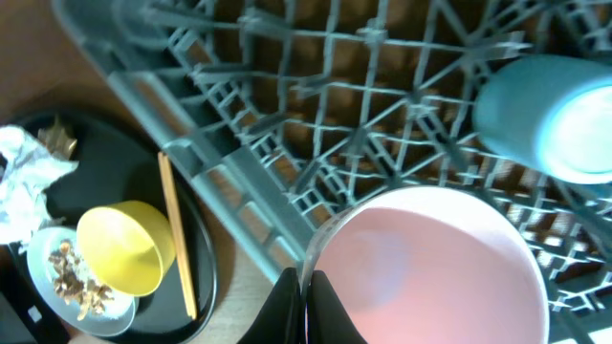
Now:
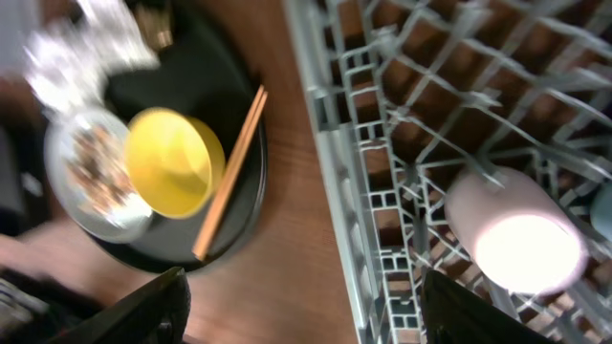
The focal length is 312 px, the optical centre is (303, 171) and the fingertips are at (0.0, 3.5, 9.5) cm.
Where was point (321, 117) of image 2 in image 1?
[193, 162]
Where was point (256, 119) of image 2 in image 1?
[170, 179]
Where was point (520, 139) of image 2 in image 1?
[386, 97]
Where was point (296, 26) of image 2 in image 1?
[125, 96]
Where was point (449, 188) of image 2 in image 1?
[351, 167]
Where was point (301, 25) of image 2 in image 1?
[130, 93]
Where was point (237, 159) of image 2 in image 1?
[175, 220]
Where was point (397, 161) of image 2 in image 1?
[299, 162]
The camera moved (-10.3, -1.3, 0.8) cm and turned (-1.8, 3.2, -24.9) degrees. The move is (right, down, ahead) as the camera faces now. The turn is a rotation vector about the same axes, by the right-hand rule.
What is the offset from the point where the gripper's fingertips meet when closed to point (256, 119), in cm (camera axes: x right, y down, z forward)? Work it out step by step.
Match in image 1: (170, 179)
Lens distortion: small
Corrected for the turn = (170, 179) rotated by (1.8, -3.2, 24.9) degrees = (161, 107)
Disparity in x = 161 − 256 = -95 px
Pixels from centre = 161 − 303 = -142 px
Depth = (focal length × move right − pixels from centre × move ahead) / disparity = (312 × (-10.3) − (-142) × 0.8) / (-95) = (-3213.6 − (-113.6)) / (-95) = -3100 / (-95) = 32.6 cm
Right of the camera = (x − centre x) × depth / focal length = (256 − 303) × 32.6 / 312 = -4.9 cm
Down from the camera = (y − centre y) × depth / focal length = (119 − 171) × 32.6 / 312 = -5.4 cm
From the fingertips = (right, down, depth) − fingertips = (-4.9, -5.4, 32.6) − (0.0, 3.5, 9.5) = (-4.9, -8.9, 23.1) cm
Would the fingertips close on that exact spot? no
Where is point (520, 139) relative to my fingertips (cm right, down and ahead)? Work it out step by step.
Match in image 1: (386, 97)
Lens distortion: small
Corrected for the turn = (386, 97) rotated by (1.8, -3.2, 24.9) degrees = (394, 126)
Disparity in x = 394 − 520 = -126 px
Pixels from centre = 394 − 303 = 91 px
Depth = (focal length × move right − pixels from centre × move ahead) / disparity = (312 × (-10.3) − 91 × 0.8) / (-126) = (-3213.6 − 72.8) / (-126) = -3286.4 / (-126) = 26.1 cm
Right of the camera ≈ 18.5 cm
Down from the camera ≈ -2.6 cm
From the fingertips = (right, down, depth) − fingertips = (18.5, -2.6, 26.1) − (0.0, 3.5, 9.5) = (18.5, -6.1, 16.6) cm
Would the fingertips close on that exact spot? no
